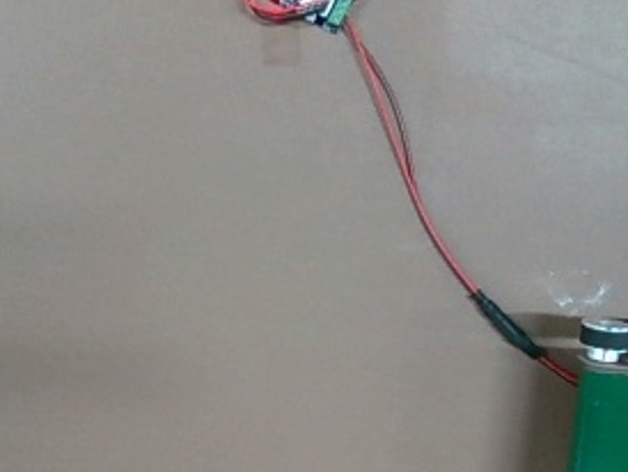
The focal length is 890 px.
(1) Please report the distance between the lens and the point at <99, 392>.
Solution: approximately 22.6 in
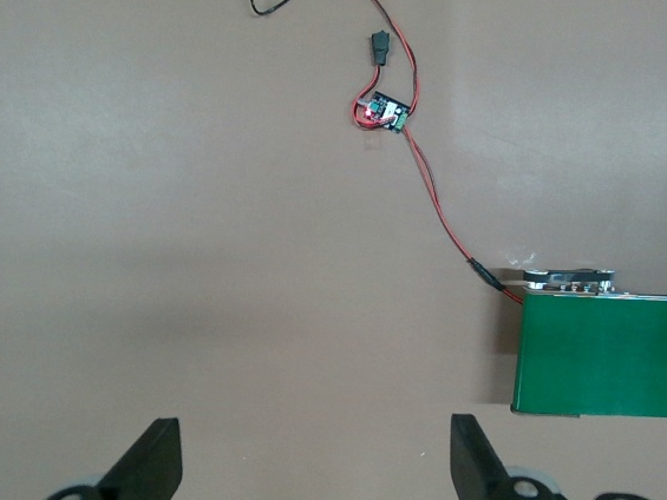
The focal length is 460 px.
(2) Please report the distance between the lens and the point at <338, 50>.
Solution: approximately 22.2 in
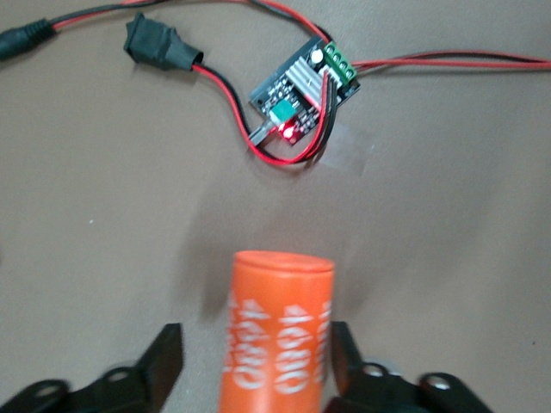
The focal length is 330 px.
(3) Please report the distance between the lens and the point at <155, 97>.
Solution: approximately 7.0 in
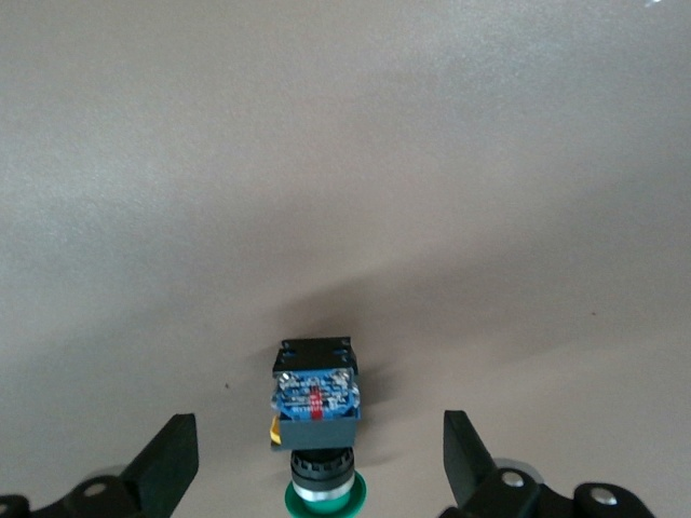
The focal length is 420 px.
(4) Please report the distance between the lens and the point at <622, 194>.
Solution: approximately 7.0 in
